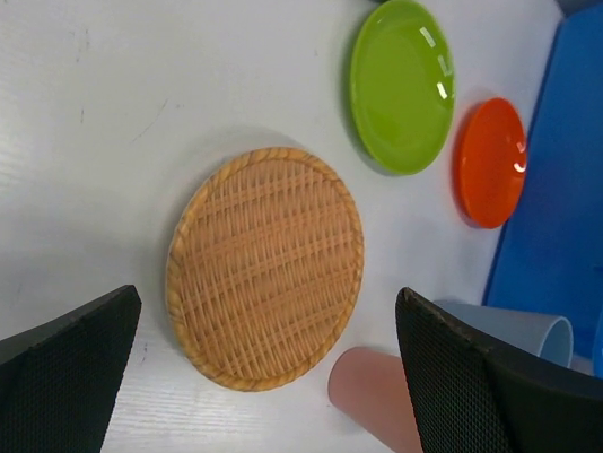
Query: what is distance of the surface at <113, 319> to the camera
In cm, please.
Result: 12.2 cm
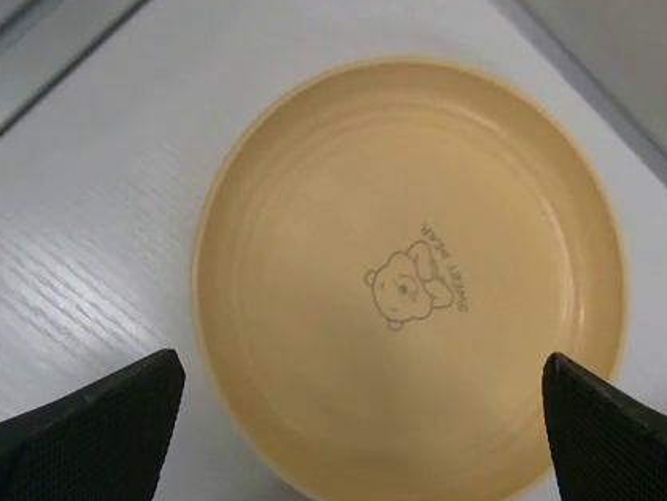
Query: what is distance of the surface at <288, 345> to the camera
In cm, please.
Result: 26.8 cm
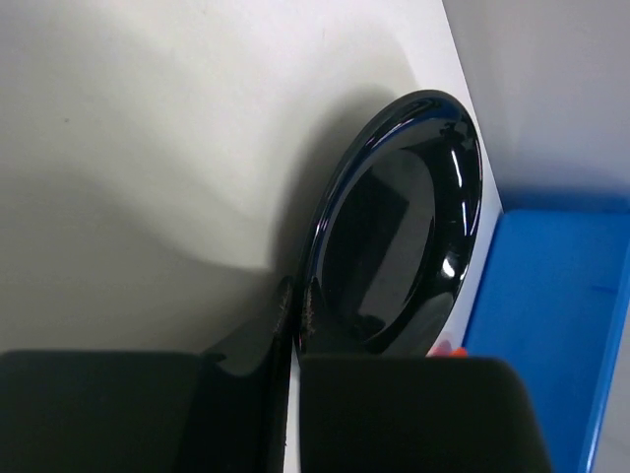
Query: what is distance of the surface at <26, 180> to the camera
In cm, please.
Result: 7.4 cm
